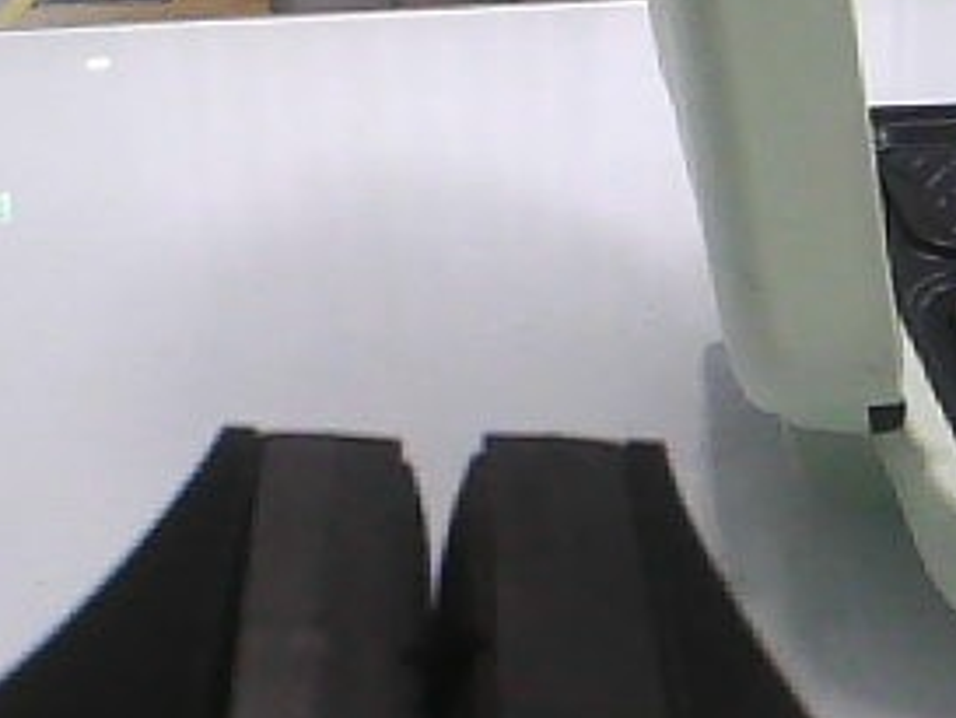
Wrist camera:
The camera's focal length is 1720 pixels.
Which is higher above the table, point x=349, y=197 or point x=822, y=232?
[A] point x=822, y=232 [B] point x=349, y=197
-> [A]
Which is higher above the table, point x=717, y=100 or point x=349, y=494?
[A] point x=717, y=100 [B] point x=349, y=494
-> [B]
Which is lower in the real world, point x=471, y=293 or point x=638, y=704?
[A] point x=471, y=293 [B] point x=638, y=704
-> [A]
